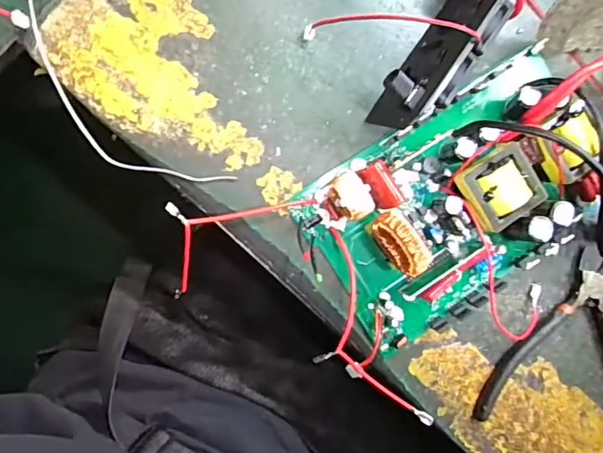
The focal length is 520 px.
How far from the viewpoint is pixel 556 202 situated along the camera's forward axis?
33.9 centimetres

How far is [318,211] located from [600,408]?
0.839 ft

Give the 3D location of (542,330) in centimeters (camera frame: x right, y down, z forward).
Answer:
(16.9, 7.3, 36.7)

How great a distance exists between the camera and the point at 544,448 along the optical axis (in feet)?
1.240

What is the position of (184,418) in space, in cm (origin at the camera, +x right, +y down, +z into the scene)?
(-8.8, 14.3, 39.4)

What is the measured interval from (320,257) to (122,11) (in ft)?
0.666

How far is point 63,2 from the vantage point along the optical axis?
32.4cm

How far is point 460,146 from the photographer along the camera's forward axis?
13.27 inches

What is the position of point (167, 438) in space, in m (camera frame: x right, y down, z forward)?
(-0.095, 0.149, 0.372)

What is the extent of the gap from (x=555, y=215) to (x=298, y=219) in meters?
0.168

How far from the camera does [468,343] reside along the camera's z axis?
369 millimetres

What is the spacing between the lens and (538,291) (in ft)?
1.212

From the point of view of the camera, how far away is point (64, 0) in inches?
12.76

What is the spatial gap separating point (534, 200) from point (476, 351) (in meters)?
0.113

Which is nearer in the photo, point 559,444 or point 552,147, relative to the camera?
point 552,147

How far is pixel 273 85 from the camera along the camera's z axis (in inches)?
13.59

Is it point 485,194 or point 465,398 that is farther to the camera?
point 465,398

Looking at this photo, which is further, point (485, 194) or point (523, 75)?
point (523, 75)

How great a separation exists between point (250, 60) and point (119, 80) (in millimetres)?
84

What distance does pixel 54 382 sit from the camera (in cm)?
41.9

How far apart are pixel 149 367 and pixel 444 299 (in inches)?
9.06
